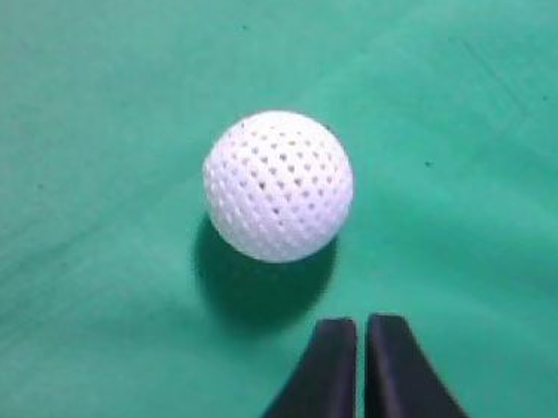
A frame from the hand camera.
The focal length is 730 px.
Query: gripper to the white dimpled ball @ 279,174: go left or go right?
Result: left
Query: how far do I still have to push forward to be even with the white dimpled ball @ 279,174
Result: about 6.3 centimetres
